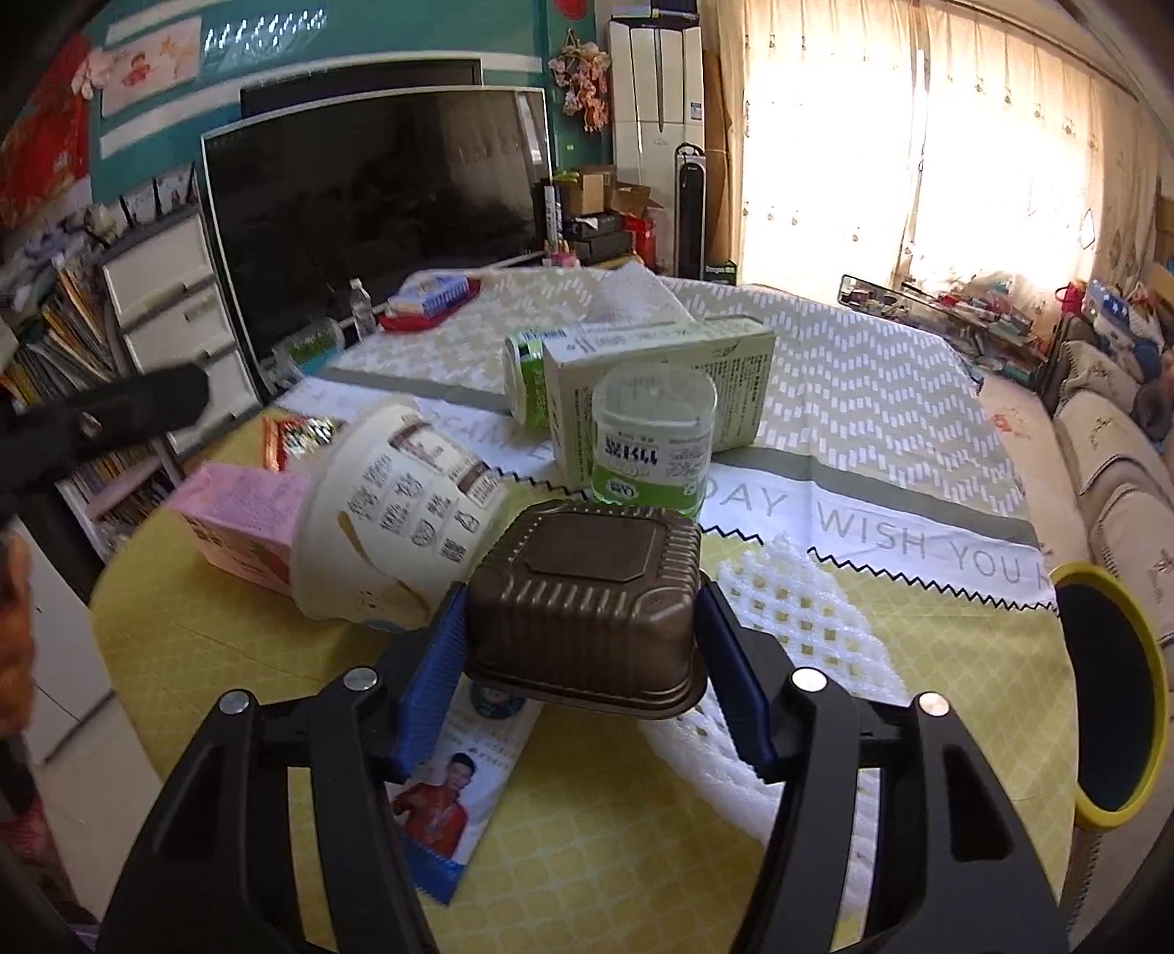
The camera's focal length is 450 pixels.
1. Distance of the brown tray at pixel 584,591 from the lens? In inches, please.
The depth is 4.1in.
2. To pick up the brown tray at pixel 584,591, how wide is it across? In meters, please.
Something like 0.055m.
